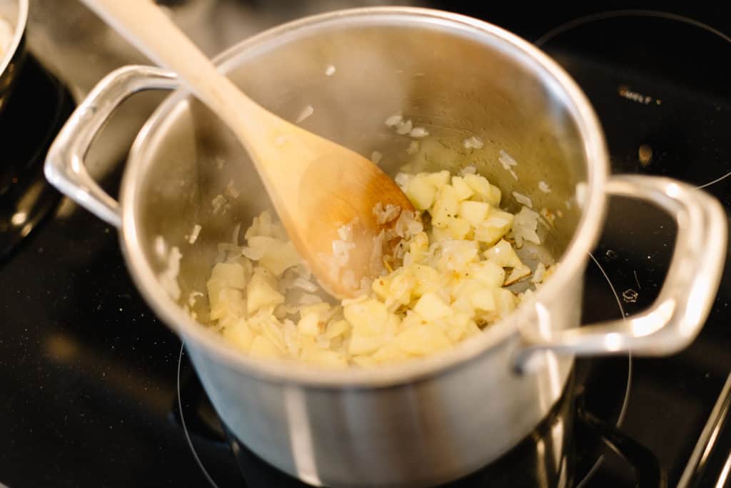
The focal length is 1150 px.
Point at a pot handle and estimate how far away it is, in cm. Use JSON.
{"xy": [674, 291], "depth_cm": 42.9}
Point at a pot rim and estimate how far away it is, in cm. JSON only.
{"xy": [416, 365], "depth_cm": 42.6}
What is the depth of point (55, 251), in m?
0.63
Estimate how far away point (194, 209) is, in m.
0.58
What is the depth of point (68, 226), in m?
0.64
